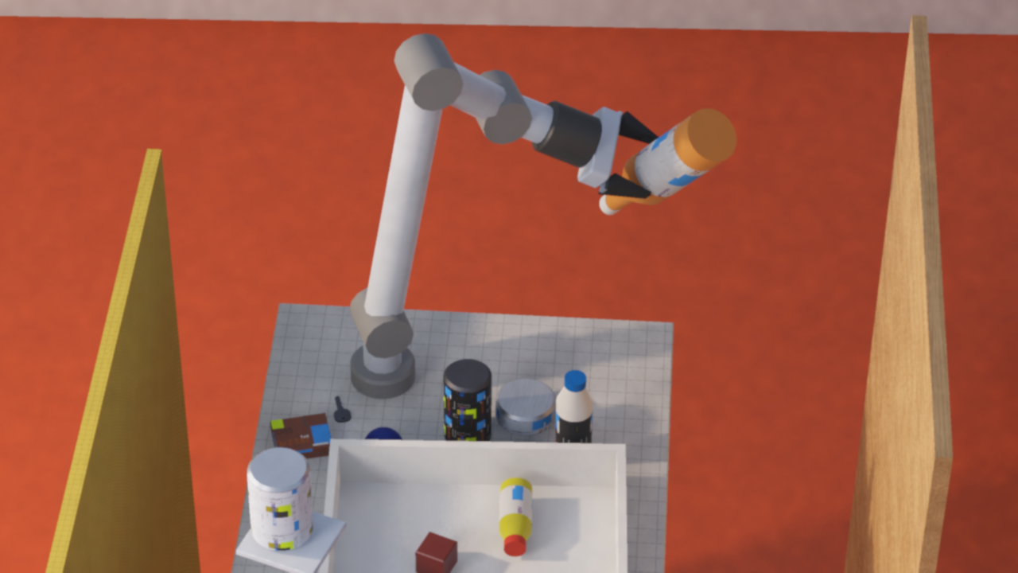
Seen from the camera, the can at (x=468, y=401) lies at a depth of 411 centimetres.
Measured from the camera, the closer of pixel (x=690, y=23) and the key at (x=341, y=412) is the key at (x=341, y=412).
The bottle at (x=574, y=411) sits 409 centimetres from the camera.
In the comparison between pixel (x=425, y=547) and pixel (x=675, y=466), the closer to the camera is pixel (x=425, y=547).
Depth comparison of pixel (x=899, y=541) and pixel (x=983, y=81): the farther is pixel (x=983, y=81).
